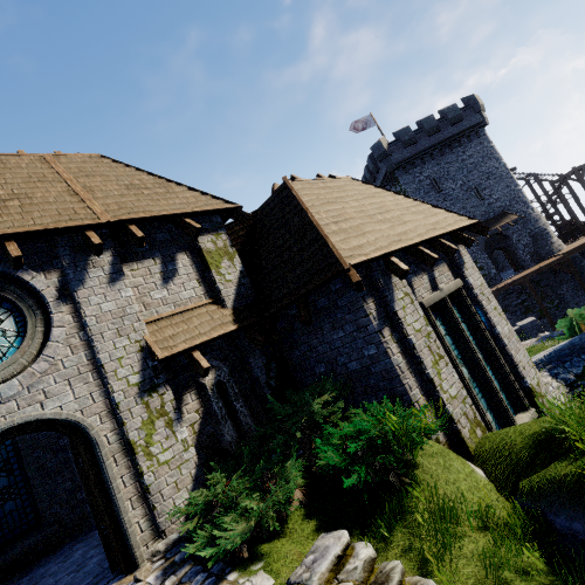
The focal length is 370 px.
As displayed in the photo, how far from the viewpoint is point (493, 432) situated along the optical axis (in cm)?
775

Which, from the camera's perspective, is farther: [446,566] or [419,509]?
[419,509]

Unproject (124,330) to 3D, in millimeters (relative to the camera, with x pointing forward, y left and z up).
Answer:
(7396, 3260, -710)

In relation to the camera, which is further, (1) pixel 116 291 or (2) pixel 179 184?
(2) pixel 179 184

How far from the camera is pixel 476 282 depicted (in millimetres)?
10594

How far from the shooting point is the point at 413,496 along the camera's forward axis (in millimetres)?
5738

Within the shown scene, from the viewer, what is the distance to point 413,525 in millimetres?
5309

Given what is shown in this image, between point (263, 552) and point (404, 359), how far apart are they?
13.4 ft

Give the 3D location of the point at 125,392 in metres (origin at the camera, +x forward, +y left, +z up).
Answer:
(7.03, 3.04, -1.79)

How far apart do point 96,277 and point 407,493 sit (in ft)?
22.1

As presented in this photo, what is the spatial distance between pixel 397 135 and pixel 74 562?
3723 centimetres

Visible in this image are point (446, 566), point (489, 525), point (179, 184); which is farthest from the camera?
point (179, 184)

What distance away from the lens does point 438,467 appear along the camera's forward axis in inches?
256

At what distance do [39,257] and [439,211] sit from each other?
10.6 meters

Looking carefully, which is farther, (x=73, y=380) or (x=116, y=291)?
(x=116, y=291)

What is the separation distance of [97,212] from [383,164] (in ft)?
109

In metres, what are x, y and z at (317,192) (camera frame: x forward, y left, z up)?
(10.06, -0.69, 2.77)

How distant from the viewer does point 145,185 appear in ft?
31.1

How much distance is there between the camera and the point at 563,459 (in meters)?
5.68

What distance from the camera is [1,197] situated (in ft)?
24.1

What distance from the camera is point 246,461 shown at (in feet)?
21.7

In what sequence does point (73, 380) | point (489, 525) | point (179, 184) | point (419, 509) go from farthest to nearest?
1. point (179, 184)
2. point (73, 380)
3. point (419, 509)
4. point (489, 525)

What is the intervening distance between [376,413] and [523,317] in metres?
32.2
